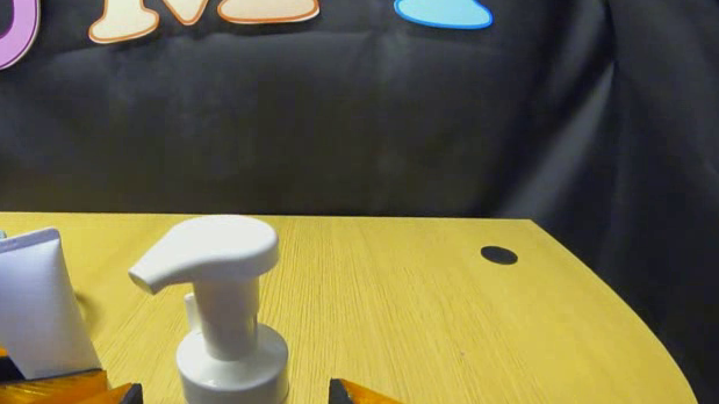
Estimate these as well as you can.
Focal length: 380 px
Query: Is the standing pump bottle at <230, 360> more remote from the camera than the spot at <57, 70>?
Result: no
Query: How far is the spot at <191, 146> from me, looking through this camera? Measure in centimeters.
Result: 52.5 centimeters
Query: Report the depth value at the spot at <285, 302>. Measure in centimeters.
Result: 35.4 centimeters
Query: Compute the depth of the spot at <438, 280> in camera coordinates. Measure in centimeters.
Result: 41.6 centimeters
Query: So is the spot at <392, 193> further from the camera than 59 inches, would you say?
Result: no
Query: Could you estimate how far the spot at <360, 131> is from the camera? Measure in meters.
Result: 0.552 meters
